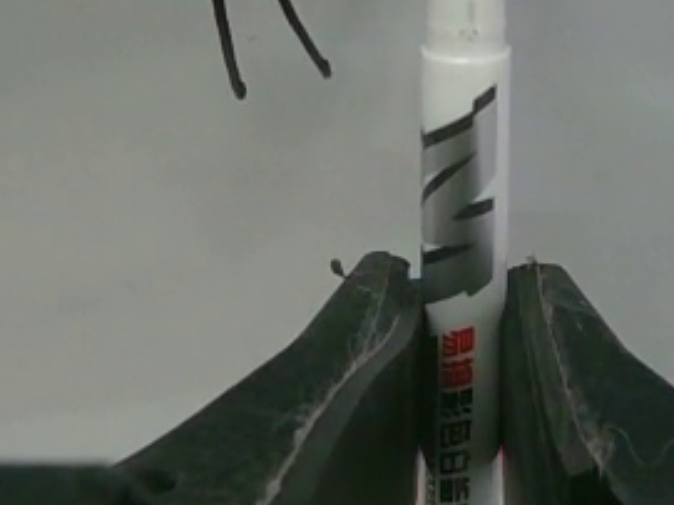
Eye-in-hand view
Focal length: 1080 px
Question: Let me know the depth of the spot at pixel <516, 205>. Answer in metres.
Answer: I'd estimate 0.174 m.

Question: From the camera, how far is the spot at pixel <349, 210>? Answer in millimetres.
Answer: That's 170 mm.

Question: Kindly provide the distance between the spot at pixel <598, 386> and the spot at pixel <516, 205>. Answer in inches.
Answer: It's about 3.3 in.

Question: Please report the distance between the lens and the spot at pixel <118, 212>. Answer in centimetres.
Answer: 16.6 cm, roughly.

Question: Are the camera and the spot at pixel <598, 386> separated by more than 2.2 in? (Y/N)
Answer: Y

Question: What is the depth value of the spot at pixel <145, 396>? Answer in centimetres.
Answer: That's 22.4 cm.

